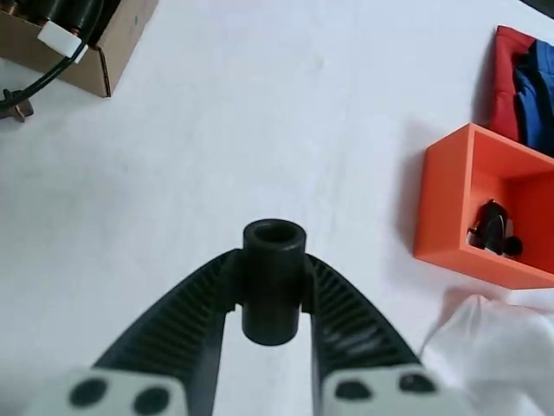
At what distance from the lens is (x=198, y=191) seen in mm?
268

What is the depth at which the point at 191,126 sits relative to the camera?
10.97 inches

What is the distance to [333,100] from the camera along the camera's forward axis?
0.32 m

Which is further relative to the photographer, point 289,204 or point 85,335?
point 289,204

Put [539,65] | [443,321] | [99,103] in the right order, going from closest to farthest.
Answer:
[99,103] → [443,321] → [539,65]

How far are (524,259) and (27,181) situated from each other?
0.37m

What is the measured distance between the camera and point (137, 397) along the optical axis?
73 mm

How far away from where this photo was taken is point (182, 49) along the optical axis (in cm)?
29.1

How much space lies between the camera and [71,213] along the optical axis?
9.49 inches

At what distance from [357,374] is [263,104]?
250 mm

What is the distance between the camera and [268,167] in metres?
0.29

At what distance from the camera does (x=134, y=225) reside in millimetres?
251

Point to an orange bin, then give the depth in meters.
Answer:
(450, 208), 0.283 meters

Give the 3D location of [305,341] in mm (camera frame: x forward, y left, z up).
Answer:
(264, -13, -90)

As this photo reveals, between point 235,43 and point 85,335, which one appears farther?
point 235,43

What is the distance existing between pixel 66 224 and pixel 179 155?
8.2 centimetres

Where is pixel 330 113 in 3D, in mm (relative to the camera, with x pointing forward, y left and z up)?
(315, -36, 76)

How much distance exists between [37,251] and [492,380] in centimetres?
31.8

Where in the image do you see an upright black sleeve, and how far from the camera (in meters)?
(273,286), 0.122 meters
